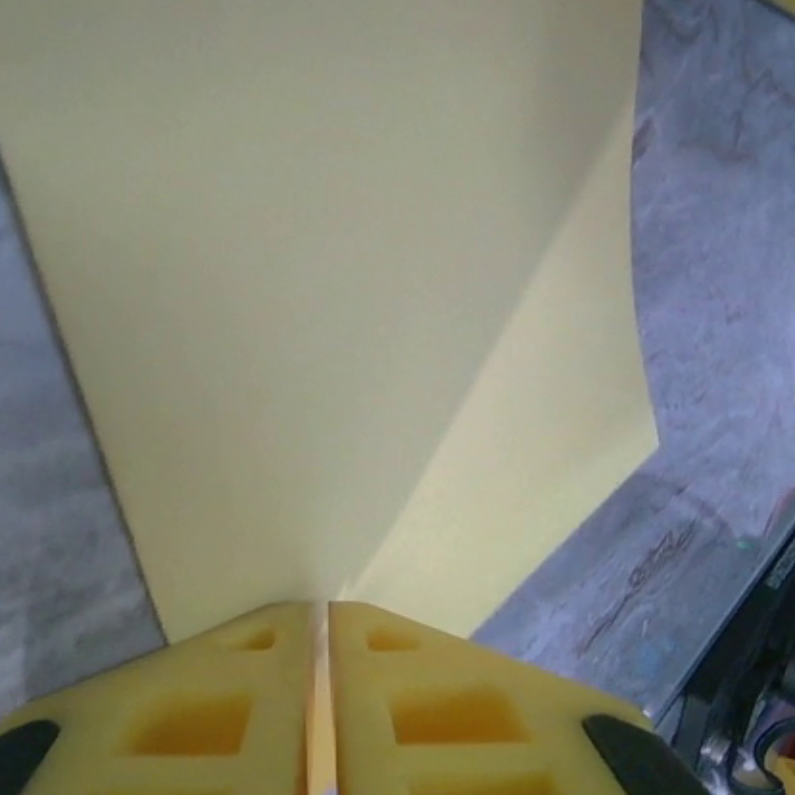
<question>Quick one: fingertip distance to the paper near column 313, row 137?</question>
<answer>roughly 6.0 centimetres</answer>
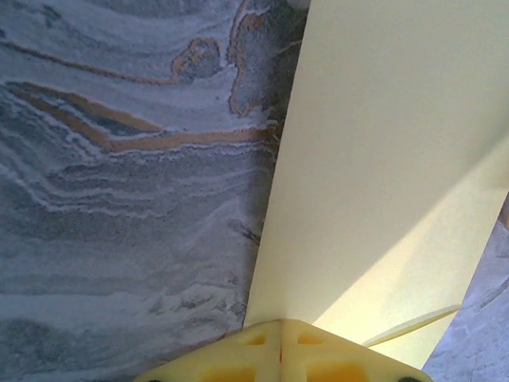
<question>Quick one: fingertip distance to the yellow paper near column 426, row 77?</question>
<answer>roughly 7.6 centimetres</answer>
